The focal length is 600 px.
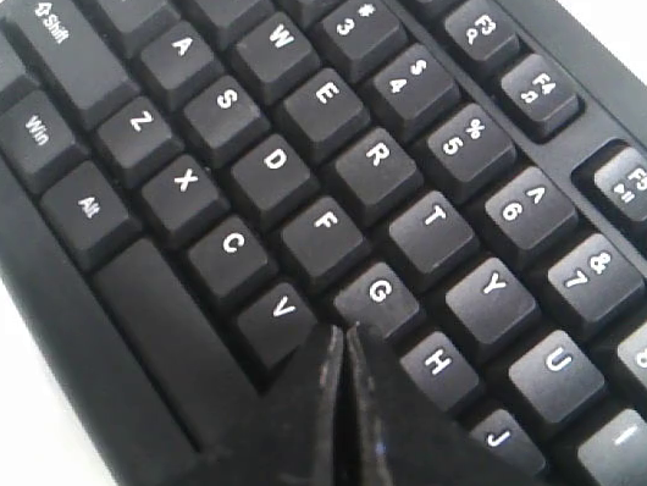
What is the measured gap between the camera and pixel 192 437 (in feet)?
0.433

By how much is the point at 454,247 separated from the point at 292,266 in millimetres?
35

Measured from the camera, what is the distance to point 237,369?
0.426ft

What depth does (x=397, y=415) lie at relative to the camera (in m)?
0.081

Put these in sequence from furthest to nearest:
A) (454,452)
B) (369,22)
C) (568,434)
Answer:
(369,22) → (568,434) → (454,452)

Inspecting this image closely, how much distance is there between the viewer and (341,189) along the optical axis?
13.4 cm

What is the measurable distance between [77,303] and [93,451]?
0.038 metres

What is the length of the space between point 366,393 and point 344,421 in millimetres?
17

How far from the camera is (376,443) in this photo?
73 mm

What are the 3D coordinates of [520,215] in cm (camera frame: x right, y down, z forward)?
(4.2, -0.6, 12.6)

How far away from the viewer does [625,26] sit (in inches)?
6.14

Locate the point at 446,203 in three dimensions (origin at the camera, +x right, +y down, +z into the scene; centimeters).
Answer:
(2.6, -0.9, 12.9)

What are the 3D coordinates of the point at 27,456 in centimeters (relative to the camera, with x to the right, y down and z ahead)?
(-7.2, 5.2, 15.1)

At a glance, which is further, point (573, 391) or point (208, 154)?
point (208, 154)

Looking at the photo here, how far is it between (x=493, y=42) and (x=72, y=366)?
4.74 inches

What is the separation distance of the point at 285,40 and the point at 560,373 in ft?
0.312

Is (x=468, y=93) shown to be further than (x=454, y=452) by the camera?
Yes

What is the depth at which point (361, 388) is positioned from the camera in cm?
8.9

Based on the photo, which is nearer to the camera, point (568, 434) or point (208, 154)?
point (568, 434)

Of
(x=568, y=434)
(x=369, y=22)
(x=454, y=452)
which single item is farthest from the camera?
(x=369, y=22)

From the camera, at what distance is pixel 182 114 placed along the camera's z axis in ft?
0.466

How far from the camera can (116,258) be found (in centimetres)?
13.9

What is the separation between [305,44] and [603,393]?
99 millimetres
